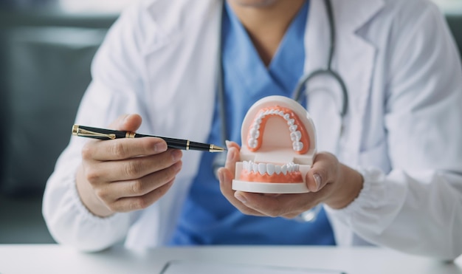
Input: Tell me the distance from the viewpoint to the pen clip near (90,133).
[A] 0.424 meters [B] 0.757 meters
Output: B
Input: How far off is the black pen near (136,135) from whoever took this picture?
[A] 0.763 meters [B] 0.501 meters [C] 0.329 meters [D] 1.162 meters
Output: A
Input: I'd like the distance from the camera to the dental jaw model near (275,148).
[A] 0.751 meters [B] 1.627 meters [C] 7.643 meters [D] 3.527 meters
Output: A
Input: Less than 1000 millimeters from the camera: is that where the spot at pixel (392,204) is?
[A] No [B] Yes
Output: B
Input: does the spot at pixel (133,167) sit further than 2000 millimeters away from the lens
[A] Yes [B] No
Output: B
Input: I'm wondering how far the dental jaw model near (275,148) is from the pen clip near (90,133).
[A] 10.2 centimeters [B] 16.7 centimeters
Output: B
